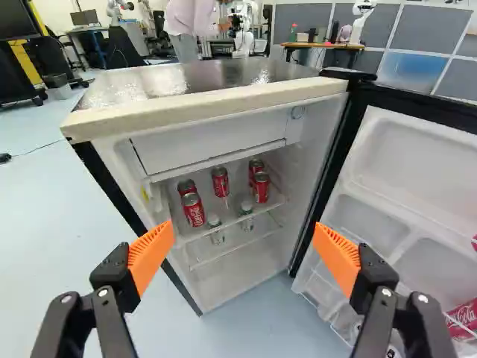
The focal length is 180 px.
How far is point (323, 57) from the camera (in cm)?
274.4
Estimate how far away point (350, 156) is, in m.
0.34
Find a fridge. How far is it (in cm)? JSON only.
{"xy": [209, 110], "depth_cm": 24.8}
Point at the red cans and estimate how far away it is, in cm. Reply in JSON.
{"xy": [193, 209], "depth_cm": 51.5}
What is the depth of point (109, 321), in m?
0.09
